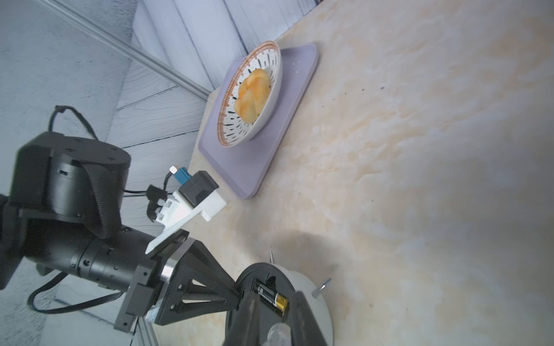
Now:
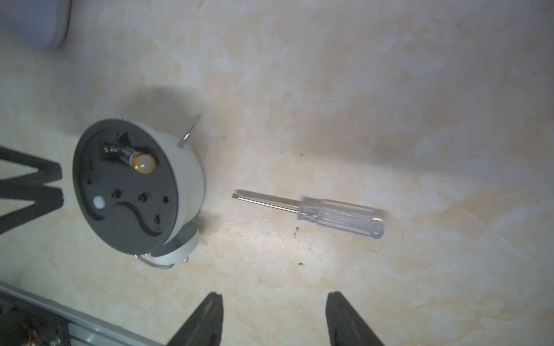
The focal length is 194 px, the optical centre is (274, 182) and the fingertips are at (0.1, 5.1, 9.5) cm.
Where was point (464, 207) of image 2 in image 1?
out of view
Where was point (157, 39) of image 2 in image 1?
[316, 200]
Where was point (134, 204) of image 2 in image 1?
out of view
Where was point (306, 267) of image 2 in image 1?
out of view
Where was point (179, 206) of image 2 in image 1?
out of view
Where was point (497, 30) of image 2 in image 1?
out of view
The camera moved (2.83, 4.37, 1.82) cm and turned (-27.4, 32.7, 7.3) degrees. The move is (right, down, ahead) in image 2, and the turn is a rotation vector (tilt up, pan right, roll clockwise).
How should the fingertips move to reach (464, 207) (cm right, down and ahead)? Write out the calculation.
In image 1: out of view, so can't triangulate
Depth ≈ 15.3 cm
Right of the camera ≈ 15.0 cm
Down from the camera ≈ 1.8 cm
Offset = (right, down, depth) - fingertips = (15.0, 1.8, 15.3) - (0.1, 5.1, 9.5) = (14.9, -3.3, 5.8) cm
Between the fingers? no
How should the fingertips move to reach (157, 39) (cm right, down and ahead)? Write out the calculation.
In image 1: (316, 200)
Lens distortion: small, but non-square pixels can throw off triangulation
Depth ≈ 19.8 cm
Right of the camera ≈ -11.9 cm
Down from the camera ≈ -13.6 cm
Offset = (right, down, depth) - fingertips = (-11.9, -13.6, 19.8) - (0.1, 5.1, 9.5) = (-12.0, -18.7, 10.3) cm
Between the fingers? no
